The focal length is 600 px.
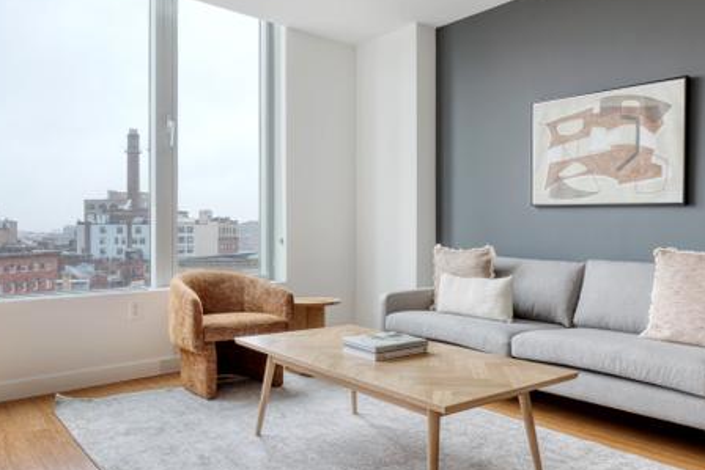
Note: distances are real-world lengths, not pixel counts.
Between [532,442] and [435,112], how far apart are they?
3169 mm

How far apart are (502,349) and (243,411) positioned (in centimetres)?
149

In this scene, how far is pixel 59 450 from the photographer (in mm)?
2780

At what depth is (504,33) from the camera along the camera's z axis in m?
4.41

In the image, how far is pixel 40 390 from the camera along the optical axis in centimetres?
367

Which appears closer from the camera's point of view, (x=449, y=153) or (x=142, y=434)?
(x=142, y=434)

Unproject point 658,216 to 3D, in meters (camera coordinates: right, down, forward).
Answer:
(1.83, -0.11, 3.56)

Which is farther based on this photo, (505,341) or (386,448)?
(505,341)

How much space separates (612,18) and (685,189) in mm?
1186

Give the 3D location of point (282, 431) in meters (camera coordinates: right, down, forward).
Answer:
(-0.35, 0.98, 2.99)

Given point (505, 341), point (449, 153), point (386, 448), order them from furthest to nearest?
point (449, 153), point (505, 341), point (386, 448)

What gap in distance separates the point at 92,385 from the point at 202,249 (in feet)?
4.02

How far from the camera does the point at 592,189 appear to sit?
3834mm

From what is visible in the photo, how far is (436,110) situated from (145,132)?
228 centimetres

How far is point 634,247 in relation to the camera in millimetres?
3674

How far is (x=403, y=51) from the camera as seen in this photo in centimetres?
491

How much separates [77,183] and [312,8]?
6.86 feet

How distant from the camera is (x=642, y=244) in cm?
363

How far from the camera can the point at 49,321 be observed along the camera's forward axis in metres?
3.74

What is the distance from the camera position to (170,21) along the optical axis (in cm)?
434

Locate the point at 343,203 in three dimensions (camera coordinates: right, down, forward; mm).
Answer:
(-74, -277, 5291)

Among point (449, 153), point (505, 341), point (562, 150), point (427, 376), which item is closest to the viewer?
point (427, 376)
